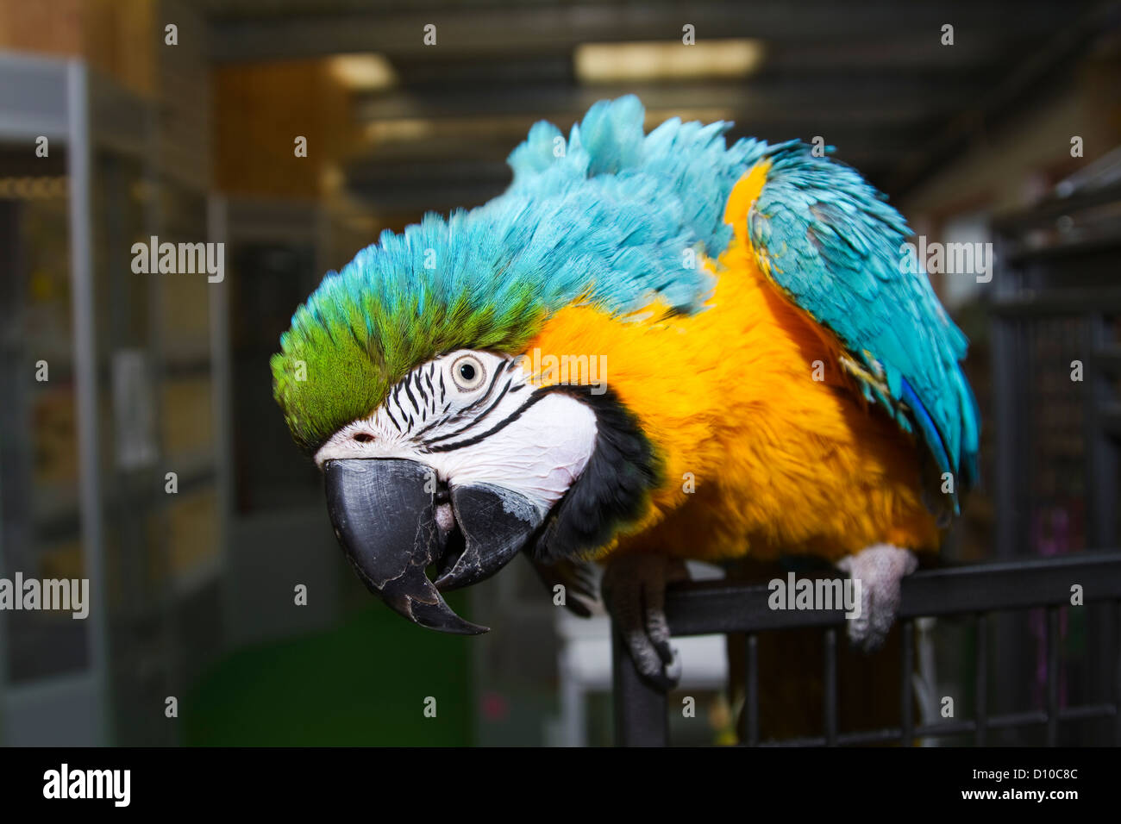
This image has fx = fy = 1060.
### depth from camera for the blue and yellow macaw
About 45.8 cm

